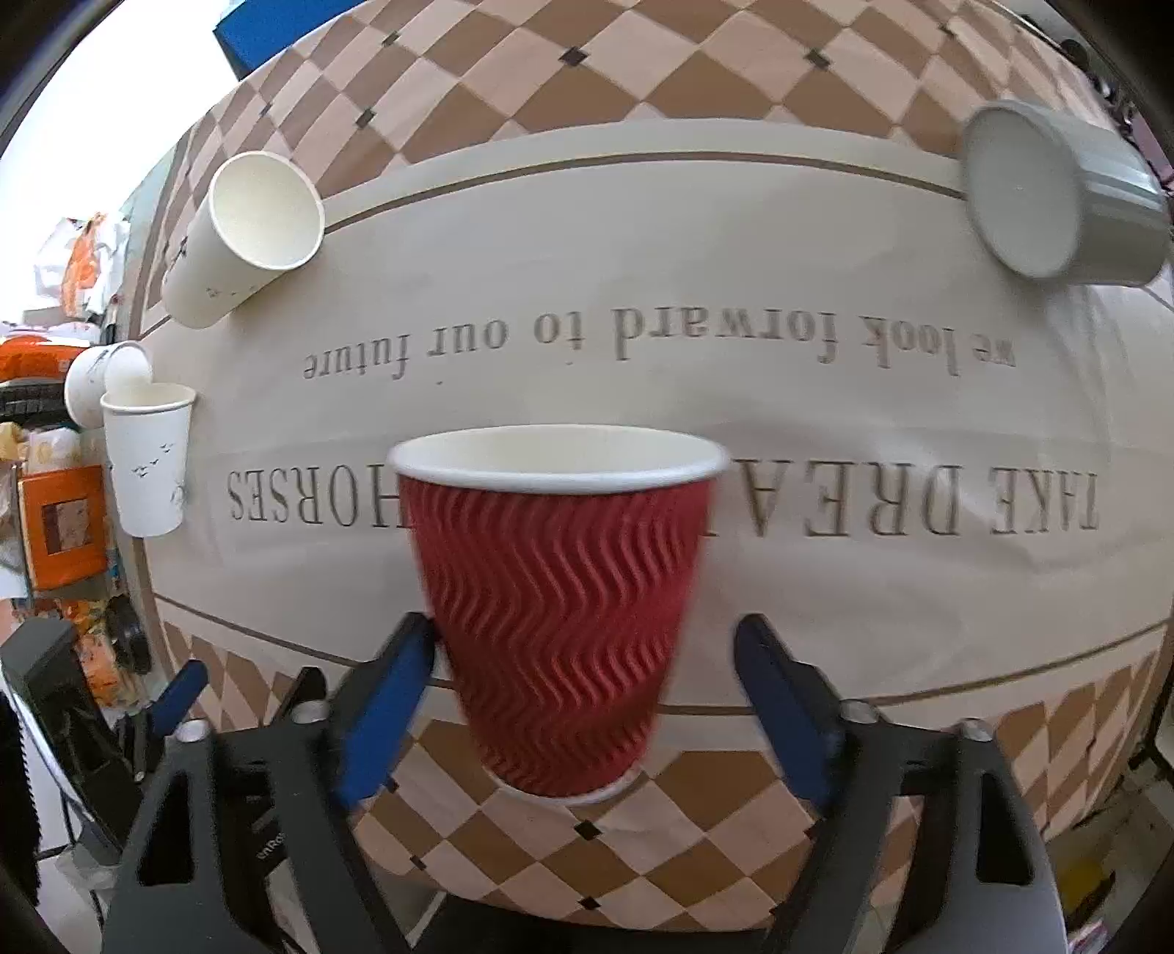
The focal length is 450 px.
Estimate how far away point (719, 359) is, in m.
0.149
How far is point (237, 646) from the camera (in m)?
0.229
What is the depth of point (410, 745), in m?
0.203
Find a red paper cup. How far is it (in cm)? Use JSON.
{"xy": [556, 541], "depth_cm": 8.8}
